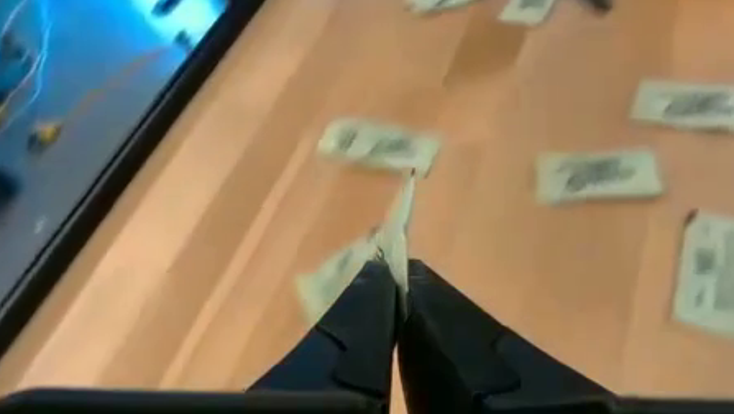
3D dist the spot at 670,253 to the spot at 102,48 ... 3.17 m
3D dist the spot at 477,240 to the spot at 4,101 ... 3.35 m
3D dist the spot at 71,276 to the spot at 611,197 ... 0.38 m
